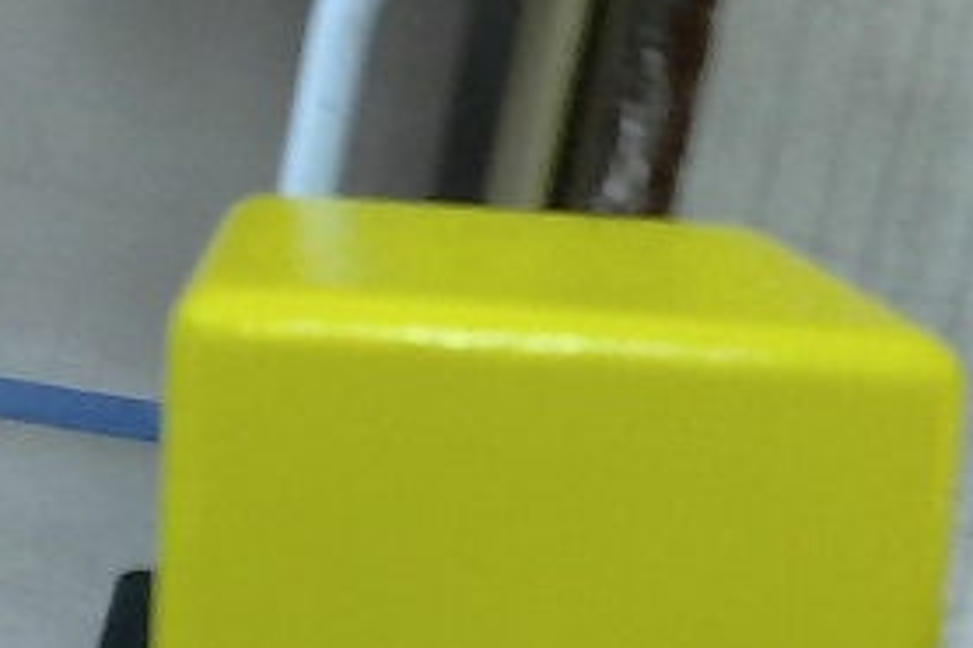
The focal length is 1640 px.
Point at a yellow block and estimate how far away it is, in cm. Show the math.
Position in the image: (551, 572)
Edges: (159, 581), (934, 628)
Size in the image = sqrt((934 - 159)^2 + (628 - 581)^2) = 776 px
Actual size ≈ 5.3 cm
Distance from the camera = focal length * actual size / size in the image = 1640 * 5.3 / 776 = 11.2 cm
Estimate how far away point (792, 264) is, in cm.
14.2
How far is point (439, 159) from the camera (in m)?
0.382
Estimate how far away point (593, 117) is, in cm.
20.0
